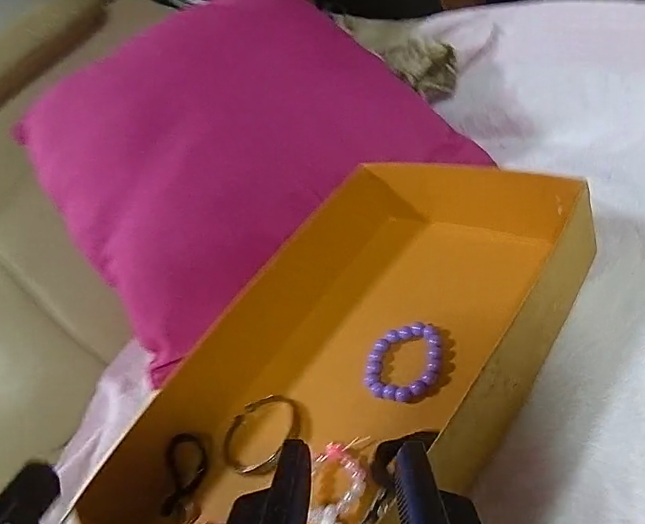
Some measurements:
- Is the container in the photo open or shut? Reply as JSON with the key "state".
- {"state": "open"}
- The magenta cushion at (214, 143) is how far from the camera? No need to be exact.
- 404 mm
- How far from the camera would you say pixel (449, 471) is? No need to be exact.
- 204 mm
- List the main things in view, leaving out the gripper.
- Cushion, box, bracelets, dark loops, white cloth
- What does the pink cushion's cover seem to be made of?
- Woven fabric
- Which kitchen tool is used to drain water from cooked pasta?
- A colander
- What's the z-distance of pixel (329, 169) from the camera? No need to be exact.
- 415 mm
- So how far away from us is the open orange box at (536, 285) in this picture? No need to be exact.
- 230 mm
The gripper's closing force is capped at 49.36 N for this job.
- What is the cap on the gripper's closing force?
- 49.36 N
